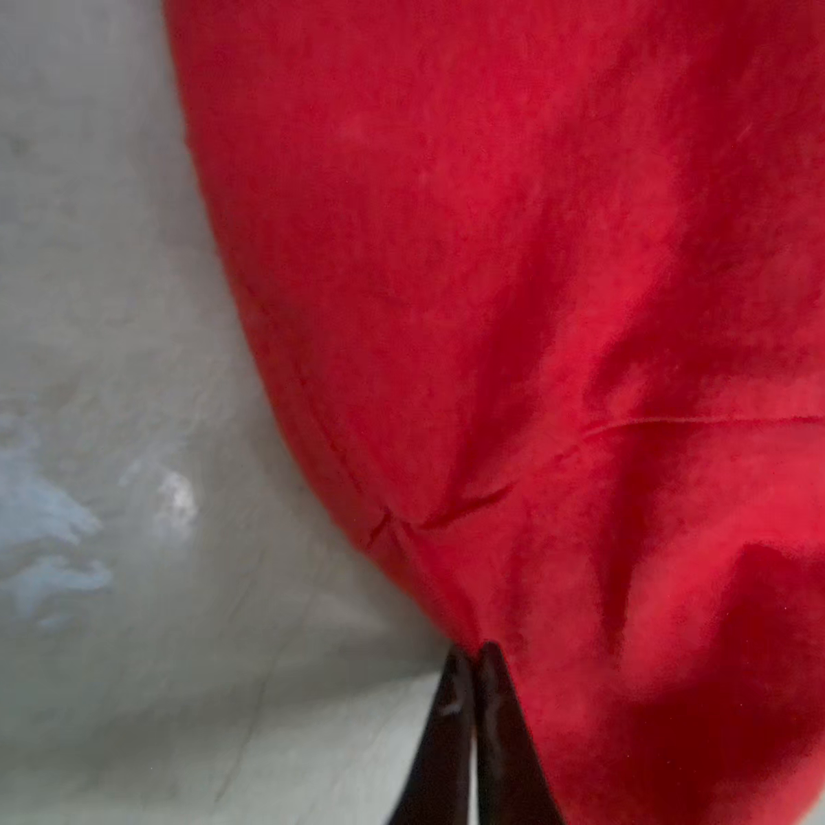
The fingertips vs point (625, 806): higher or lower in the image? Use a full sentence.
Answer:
In the image, the fingertips appear higher than point (625, 806).
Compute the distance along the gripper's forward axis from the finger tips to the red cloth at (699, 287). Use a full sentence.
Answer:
Along the gripper's pointing direction, the red cloth at (699, 287) lies ahead of the fingertips by 22 mm.
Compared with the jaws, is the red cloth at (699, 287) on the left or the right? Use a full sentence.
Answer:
Relative to my fingers, the red cloth at (699, 287) is on my right.
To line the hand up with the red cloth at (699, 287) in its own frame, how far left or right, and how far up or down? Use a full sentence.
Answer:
The alignment correction needed for the red cloth at (699, 287) in the gripper frame is 42 mm to the right and 67 mm up.
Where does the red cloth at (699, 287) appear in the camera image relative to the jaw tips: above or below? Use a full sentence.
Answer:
In the camera image, the red cloth at (699, 287) is above the jaw tips.
